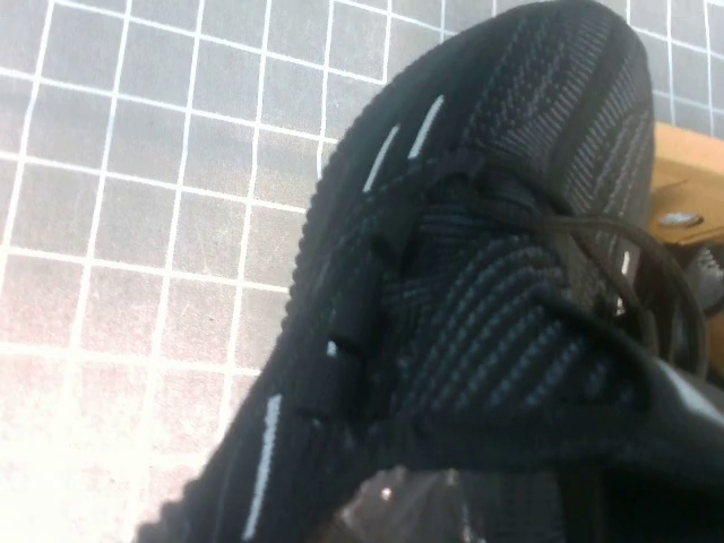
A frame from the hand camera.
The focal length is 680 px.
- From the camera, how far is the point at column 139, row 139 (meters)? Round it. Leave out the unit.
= 0.37
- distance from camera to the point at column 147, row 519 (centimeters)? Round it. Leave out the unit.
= 34
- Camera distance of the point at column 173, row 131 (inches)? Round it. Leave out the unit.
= 15
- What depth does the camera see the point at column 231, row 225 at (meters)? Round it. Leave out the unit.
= 0.38
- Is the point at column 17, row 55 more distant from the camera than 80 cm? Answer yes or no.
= No.
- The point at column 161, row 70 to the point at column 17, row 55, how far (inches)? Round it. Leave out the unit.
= 3
